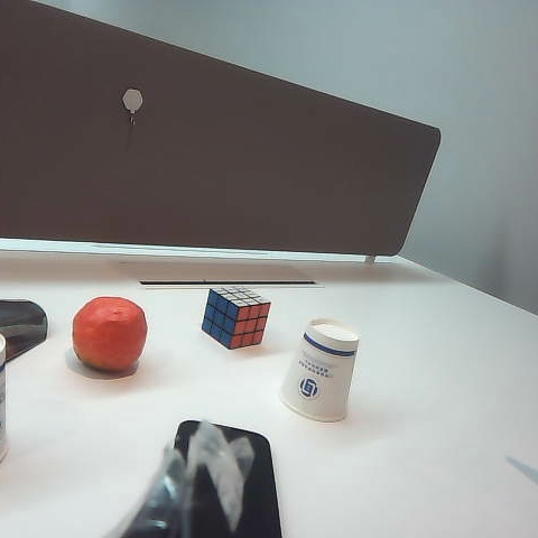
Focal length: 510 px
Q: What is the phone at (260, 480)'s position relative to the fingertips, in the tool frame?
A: 26 millimeters to the right, 251 millimeters down and 200 millimeters forward
